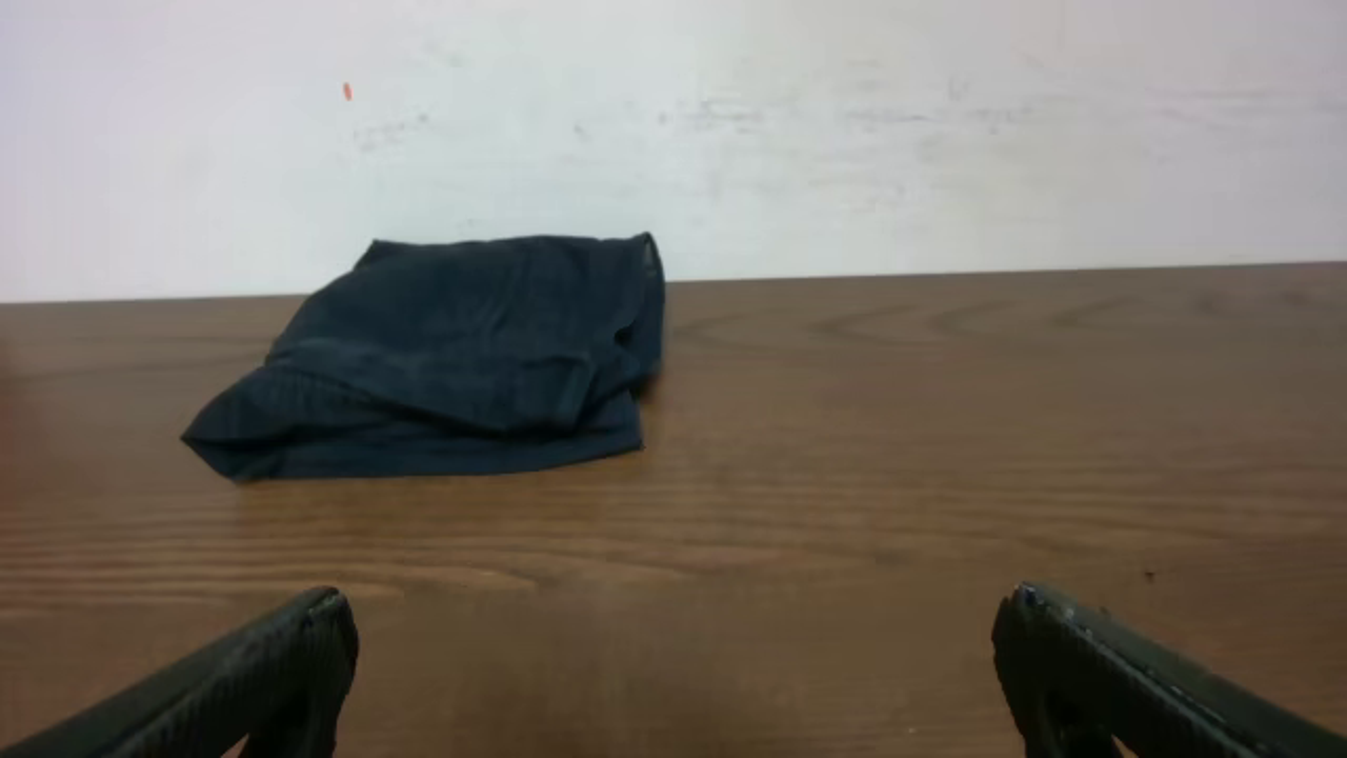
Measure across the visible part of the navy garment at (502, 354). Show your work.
Real size ~ 23.4 cm
Edges: (266, 361), (659, 351)
Size in the image = sqrt((659 - 266)**2 + (361 - 351)**2) = 393 px
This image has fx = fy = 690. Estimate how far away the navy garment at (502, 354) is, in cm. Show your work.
Distance from the camera = focal length * real size / size in the image = 690 * 23.4 / 393 = 41.1 cm
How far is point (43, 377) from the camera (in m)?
0.47
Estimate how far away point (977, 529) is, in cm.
34.7
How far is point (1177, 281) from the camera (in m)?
0.62
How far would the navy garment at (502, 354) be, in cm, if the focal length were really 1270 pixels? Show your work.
Distance from the camera = focal length * real size / size in the image = 1270 * 23.4 / 393 = 75.6 cm
